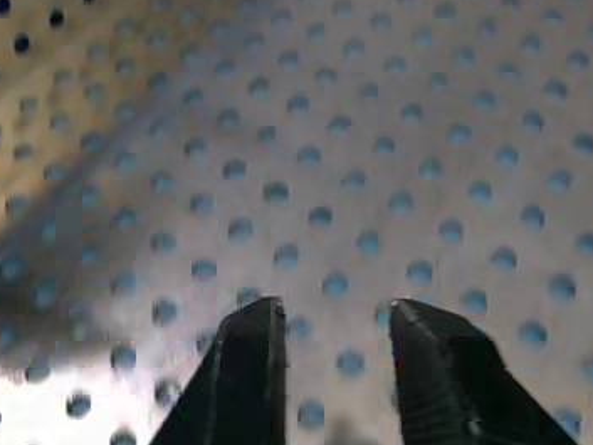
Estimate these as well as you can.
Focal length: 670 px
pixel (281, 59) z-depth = 8 in
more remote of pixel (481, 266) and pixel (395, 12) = pixel (395, 12)
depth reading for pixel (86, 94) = 8 in
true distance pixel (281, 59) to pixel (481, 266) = 4 in
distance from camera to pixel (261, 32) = 9 in
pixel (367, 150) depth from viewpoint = 7 in
